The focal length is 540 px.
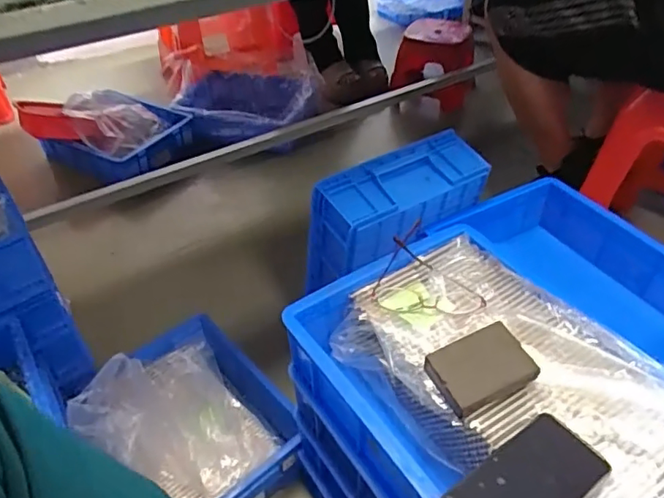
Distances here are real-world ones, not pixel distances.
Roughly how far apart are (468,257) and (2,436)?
1.981ft

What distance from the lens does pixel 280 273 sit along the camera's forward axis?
1.29 m

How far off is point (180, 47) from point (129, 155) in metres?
0.42

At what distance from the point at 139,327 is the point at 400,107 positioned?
1101 millimetres

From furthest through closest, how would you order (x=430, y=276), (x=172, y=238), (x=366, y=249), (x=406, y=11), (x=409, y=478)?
1. (x=406, y=11)
2. (x=172, y=238)
3. (x=366, y=249)
4. (x=430, y=276)
5. (x=409, y=478)

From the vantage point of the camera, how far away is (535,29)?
41.87 inches

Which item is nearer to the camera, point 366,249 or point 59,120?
point 366,249

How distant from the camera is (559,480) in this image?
0.48 m

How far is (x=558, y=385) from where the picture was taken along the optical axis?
0.58m

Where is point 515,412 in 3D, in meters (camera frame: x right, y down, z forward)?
(0.193, 0.172, 0.570)

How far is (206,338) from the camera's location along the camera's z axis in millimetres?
973

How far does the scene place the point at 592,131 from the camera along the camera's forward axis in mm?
1393

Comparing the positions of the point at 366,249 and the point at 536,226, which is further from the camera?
the point at 536,226

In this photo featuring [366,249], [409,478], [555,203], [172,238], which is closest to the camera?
[409,478]

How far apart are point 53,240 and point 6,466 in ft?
4.00

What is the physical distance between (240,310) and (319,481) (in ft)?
1.85

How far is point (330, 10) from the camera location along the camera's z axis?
84.40 inches

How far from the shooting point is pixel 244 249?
4.301 ft

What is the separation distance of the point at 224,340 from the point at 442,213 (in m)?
0.45

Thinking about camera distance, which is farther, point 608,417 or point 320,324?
point 320,324

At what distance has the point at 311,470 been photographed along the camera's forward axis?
81.0cm

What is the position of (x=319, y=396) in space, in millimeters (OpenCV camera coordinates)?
(-16, 179, 653)

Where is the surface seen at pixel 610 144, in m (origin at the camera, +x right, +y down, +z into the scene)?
(0.512, -0.192, 1.002)
